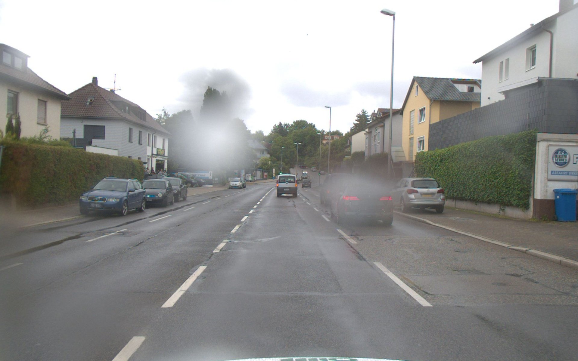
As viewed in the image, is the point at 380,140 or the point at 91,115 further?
the point at 380,140

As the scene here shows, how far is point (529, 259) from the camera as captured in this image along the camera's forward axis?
947cm

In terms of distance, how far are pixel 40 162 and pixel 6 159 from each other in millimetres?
1314

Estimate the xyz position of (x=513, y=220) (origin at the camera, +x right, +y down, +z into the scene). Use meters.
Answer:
(7.85, 1.44, 17.37)

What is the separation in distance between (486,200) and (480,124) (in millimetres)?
4127

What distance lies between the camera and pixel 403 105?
55.6m

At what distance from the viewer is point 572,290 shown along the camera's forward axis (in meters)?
6.92

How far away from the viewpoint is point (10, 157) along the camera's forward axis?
18163 mm

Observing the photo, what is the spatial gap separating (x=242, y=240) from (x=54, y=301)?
21.3ft

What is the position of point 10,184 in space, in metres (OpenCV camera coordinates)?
(-10.62, 0.25, 18.21)

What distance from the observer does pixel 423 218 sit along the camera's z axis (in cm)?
1835

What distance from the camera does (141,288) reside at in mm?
6797

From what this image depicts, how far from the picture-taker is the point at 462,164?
76.6 feet

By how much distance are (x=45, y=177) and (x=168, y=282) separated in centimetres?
1533

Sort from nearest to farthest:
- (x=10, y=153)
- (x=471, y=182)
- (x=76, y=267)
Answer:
(x=76, y=267)
(x=10, y=153)
(x=471, y=182)

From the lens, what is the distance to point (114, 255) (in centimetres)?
978

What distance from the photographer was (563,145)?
16905 mm

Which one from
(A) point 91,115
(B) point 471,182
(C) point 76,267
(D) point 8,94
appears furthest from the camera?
(A) point 91,115

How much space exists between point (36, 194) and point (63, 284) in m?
14.2

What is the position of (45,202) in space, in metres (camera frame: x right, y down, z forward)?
(-10.41, 0.98, 20.33)

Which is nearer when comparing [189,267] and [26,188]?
[189,267]

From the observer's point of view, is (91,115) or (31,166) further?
(91,115)

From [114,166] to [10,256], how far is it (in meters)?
20.0
